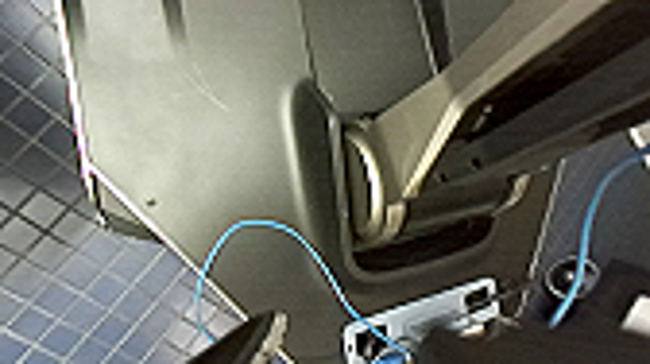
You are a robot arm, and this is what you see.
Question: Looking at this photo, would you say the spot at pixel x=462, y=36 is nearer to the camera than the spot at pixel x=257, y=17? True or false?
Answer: false

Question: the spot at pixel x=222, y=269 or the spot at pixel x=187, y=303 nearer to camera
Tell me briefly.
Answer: Should be the spot at pixel x=222, y=269.

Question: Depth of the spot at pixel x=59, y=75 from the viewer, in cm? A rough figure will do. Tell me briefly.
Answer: 54 centimetres from the camera.

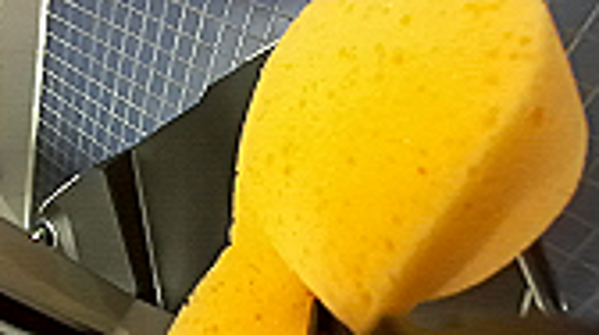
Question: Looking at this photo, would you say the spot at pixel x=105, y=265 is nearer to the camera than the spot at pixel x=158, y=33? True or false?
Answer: true

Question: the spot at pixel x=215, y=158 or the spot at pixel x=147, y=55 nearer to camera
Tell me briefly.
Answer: Should be the spot at pixel x=215, y=158.

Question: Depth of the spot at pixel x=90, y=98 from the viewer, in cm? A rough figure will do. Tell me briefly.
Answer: 85 centimetres from the camera.

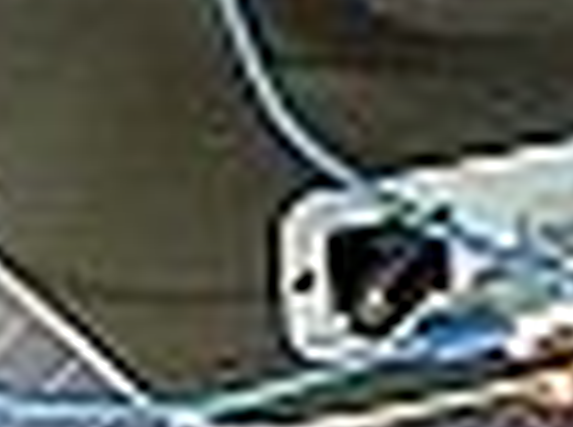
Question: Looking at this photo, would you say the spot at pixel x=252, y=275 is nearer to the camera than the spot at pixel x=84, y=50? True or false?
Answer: false

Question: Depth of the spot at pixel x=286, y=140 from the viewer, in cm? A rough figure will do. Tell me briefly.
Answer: 27 centimetres from the camera.

